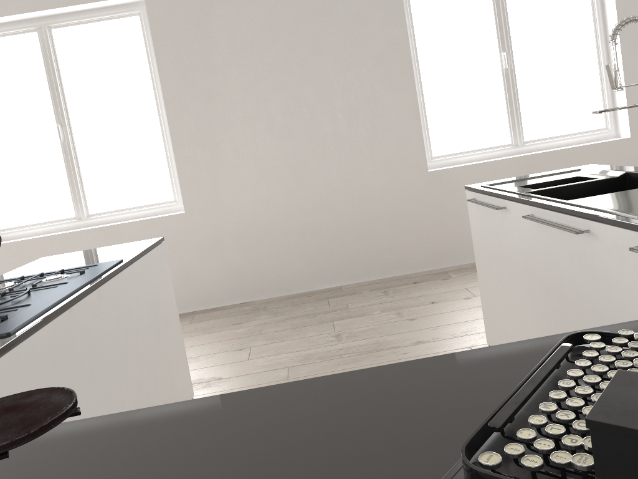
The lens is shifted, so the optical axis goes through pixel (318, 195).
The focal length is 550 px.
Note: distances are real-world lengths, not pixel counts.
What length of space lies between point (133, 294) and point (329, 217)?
2676mm

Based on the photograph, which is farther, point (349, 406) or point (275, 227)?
point (275, 227)

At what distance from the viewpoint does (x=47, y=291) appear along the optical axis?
5.57ft

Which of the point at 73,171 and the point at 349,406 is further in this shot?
the point at 73,171

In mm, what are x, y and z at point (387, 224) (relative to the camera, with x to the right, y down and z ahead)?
(573, 247, 4626)

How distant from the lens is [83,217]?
15.3 ft

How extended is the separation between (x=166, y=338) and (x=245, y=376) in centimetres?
83

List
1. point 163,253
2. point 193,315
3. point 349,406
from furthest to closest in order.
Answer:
point 193,315, point 163,253, point 349,406

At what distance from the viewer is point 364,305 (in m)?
3.97

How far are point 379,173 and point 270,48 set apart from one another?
1.35 metres

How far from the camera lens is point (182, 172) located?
452 cm

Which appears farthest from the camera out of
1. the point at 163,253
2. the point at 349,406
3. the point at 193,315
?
the point at 193,315

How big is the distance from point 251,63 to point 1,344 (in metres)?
3.57

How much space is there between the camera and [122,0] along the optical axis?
14.6ft

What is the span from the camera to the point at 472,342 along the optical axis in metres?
3.00

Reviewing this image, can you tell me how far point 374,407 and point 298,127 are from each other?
3.98m

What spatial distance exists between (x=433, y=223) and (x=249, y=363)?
2.11 meters

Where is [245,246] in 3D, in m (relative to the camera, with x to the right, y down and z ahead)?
(-0.61, 0.43, 4.59)

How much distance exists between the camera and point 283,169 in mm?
4548

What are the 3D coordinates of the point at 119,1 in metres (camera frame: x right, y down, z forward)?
(-1.61, -1.57, 4.45)

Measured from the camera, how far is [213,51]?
4.44 meters

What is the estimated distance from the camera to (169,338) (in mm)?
2417

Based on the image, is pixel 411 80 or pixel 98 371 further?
pixel 411 80
